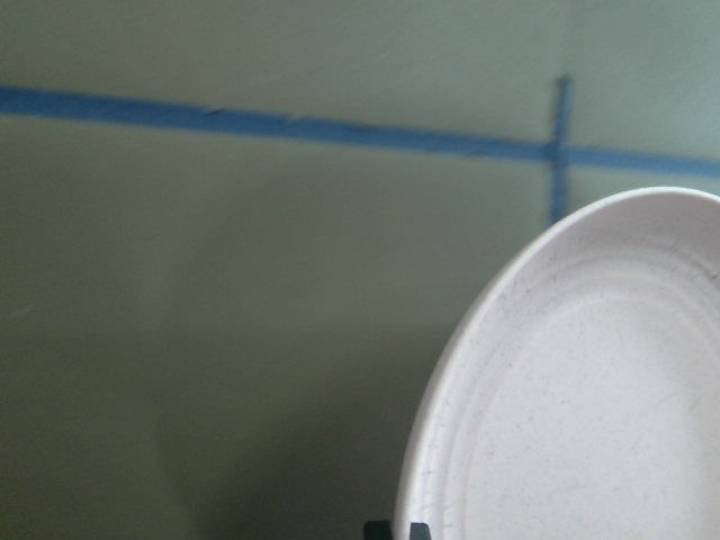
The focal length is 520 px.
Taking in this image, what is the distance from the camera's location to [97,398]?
193 millimetres

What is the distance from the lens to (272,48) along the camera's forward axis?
0.217 metres

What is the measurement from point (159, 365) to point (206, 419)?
0.028 m

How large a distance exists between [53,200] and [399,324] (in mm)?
145

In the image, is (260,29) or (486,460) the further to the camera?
(260,29)

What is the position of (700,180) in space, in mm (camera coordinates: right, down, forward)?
(194, -53, 297)

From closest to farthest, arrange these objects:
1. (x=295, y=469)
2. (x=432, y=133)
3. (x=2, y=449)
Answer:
(x=2, y=449) < (x=295, y=469) < (x=432, y=133)

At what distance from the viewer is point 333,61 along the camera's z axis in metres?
0.226

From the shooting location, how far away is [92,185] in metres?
0.195

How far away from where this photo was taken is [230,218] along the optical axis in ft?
0.690

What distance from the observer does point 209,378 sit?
20.6 centimetres

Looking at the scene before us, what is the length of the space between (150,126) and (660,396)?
23.3cm

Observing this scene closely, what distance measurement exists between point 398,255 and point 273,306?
60 mm

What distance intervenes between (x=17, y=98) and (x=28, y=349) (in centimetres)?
9.0

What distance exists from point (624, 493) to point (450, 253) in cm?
12.1

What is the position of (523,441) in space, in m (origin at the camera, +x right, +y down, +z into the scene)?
(0.059, 0.061, 0.190)

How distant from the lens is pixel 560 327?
0.198 m

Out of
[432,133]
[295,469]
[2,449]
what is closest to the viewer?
[2,449]

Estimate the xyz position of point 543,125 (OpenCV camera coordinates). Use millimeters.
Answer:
(92, -74, 263)

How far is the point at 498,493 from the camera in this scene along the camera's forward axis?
184 mm

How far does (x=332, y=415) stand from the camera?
222 millimetres

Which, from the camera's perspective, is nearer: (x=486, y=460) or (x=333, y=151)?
(x=486, y=460)

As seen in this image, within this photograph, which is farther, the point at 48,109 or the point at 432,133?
the point at 432,133
